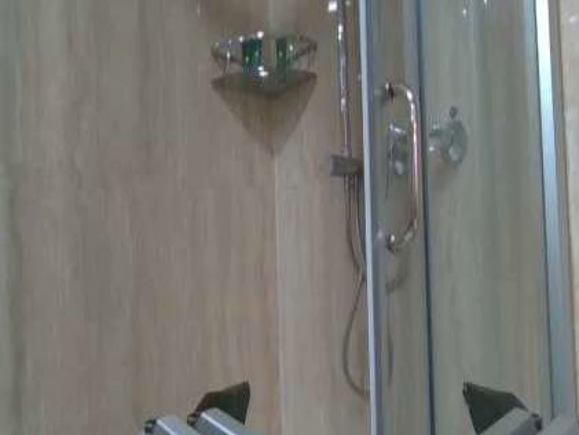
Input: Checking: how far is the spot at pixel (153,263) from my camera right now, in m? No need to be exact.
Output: 1.19 meters
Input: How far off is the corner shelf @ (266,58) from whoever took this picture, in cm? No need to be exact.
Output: 133 centimeters
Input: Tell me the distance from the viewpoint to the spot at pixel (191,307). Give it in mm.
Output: 1238 millimeters
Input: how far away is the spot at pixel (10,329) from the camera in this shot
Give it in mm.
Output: 1000 millimeters
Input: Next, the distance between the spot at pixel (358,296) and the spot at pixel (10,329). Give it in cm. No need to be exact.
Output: 76 centimeters
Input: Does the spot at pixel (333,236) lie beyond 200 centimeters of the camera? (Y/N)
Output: N
